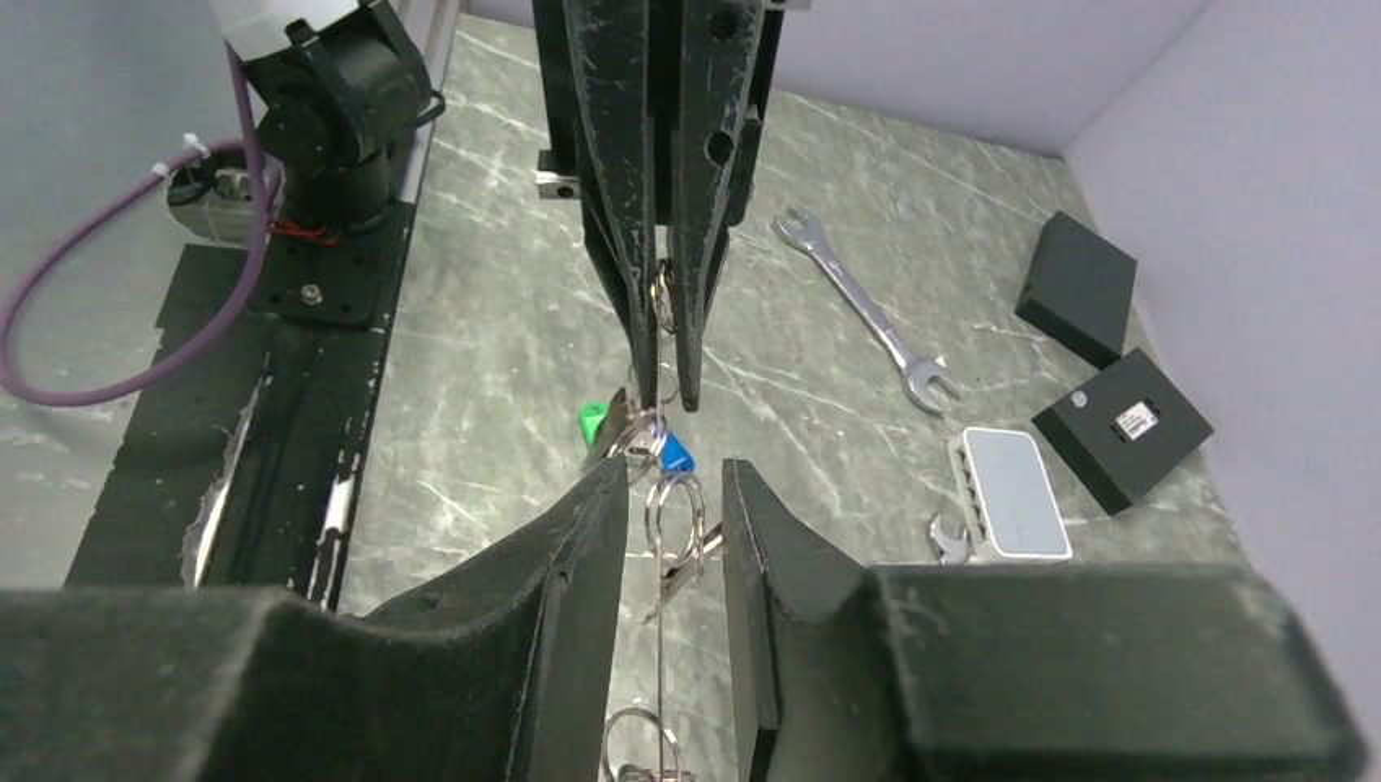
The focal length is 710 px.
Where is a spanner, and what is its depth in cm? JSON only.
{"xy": [922, 373], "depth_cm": 58.4}
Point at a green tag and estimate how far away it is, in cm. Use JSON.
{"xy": [591, 414], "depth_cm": 47.5}
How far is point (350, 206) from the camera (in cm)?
45.4
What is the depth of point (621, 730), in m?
0.385
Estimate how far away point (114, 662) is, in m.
0.032
